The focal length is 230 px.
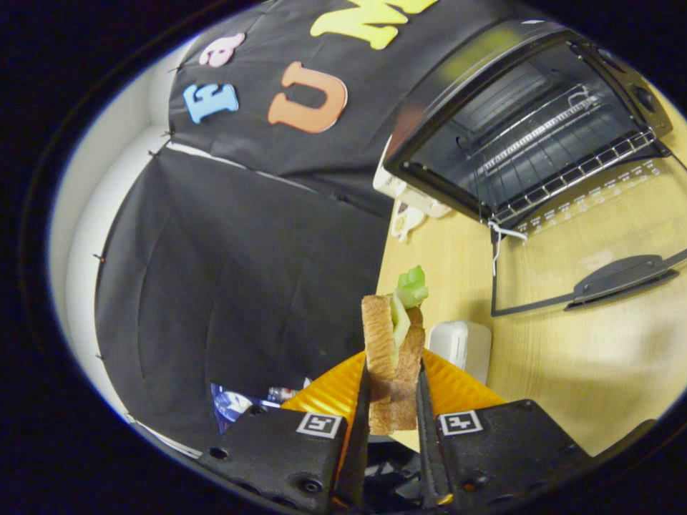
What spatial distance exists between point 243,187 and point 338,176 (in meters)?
0.412

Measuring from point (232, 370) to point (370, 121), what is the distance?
3.406 ft

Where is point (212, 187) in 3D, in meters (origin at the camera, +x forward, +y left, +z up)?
(0.837, 0.589, 0.341)

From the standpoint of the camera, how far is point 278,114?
0.635 meters

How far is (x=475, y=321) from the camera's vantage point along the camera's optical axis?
258mm

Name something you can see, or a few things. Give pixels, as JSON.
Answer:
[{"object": "wooden table", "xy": [595, 357]}]

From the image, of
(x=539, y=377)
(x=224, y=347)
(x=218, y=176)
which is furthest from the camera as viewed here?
(x=218, y=176)

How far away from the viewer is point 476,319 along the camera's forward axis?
0.848ft

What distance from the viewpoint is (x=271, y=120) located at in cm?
66.4

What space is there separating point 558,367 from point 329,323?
0.737 m

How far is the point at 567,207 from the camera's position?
160 millimetres

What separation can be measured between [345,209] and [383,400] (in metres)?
0.896

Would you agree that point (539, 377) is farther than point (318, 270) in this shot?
No

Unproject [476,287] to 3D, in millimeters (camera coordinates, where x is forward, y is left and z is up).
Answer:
(281, -184, -48)

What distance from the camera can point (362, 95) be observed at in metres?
0.503

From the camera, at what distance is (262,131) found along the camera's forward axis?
2.361ft

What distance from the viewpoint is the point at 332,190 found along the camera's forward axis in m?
0.902

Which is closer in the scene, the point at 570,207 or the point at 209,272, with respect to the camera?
the point at 570,207
